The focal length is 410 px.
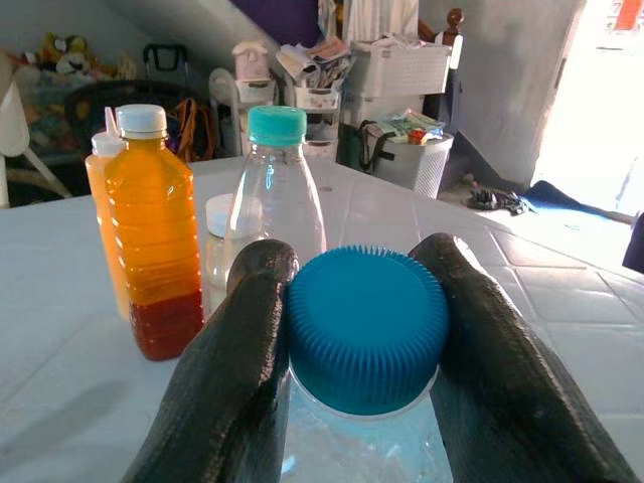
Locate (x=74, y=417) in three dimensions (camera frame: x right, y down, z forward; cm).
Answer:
(-17.2, 12.6, 28.4)

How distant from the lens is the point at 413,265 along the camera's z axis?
8.0 centimetres

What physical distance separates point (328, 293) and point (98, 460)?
26.7cm

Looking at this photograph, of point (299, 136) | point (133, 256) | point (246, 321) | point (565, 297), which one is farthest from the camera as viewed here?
point (565, 297)

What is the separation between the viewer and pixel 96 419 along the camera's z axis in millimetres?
284

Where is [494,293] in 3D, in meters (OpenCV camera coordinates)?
(0.031, 0.010, 0.074)

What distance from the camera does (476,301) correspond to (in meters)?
0.071

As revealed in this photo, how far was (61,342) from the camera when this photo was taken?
1.138ft

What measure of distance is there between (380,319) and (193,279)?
279 mm

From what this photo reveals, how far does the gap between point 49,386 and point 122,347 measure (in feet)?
0.186

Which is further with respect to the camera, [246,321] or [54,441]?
[54,441]

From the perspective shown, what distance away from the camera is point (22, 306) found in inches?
15.13

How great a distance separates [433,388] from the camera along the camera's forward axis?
0.081 meters

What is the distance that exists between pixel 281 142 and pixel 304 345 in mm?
162

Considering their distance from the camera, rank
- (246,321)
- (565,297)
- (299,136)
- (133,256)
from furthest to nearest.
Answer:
1. (565,297)
2. (133,256)
3. (299,136)
4. (246,321)

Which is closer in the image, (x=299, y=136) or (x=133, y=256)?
(x=299, y=136)

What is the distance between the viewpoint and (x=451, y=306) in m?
0.074

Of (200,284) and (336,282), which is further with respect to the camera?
(200,284)

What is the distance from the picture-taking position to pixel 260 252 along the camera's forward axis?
89 mm

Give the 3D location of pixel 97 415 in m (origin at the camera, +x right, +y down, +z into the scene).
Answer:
(-0.158, 0.125, 0.287)

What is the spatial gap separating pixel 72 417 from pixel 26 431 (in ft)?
0.087

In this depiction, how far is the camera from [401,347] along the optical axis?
6.6 centimetres
